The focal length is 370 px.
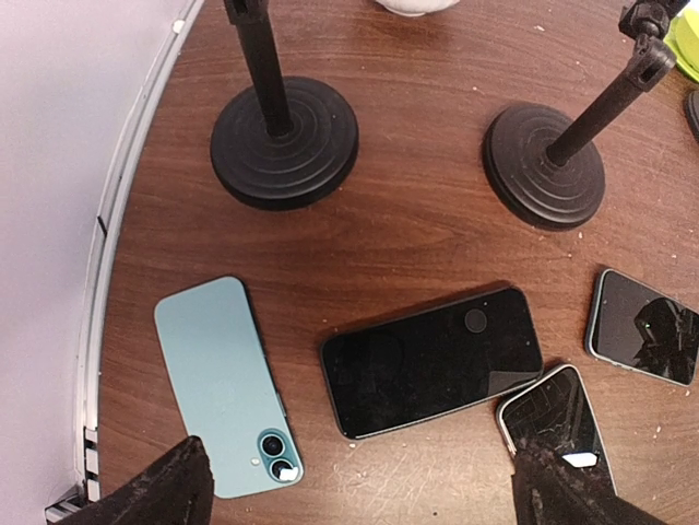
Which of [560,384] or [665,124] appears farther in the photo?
[665,124]

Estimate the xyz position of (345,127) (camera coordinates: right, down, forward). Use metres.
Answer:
(-0.010, -0.105, 0.251)

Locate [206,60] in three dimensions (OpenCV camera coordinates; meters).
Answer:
(-0.140, -0.195, 0.279)

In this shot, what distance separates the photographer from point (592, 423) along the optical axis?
224 mm

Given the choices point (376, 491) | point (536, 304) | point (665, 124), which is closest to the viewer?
point (376, 491)

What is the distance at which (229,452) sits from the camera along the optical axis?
8.45 inches

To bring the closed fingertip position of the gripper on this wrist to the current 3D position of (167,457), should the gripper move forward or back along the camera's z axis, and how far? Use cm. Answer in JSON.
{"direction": "back", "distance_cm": 1.7}

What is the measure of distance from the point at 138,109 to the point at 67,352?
0.253m

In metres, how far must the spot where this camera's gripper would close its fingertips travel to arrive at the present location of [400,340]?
0.143

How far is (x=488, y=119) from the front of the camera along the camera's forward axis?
27.5 centimetres

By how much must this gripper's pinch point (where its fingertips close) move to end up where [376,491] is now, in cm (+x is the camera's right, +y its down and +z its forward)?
(1.1, 9.6, 12.8)

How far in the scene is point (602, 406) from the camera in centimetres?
23.5

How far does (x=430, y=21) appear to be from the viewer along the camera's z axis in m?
0.296

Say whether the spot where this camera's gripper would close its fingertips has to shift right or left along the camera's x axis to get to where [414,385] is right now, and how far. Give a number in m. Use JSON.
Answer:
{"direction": "right", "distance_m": 0.035}

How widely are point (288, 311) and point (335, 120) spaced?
0.139 m

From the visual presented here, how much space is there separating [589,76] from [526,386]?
31.7 centimetres

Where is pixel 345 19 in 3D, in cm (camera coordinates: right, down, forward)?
(-1.3, -24.1, 29.2)

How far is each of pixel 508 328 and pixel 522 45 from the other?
0.280m

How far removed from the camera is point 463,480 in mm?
224

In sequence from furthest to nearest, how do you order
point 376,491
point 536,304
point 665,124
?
point 665,124, point 536,304, point 376,491

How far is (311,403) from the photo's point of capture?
23.1cm

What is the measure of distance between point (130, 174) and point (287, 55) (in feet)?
0.558

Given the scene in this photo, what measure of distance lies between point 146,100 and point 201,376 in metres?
0.295

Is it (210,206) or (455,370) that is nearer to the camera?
(455,370)

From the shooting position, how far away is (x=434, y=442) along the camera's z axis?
0.228 m

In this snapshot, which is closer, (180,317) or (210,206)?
(180,317)

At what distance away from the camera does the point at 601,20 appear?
1.040 ft
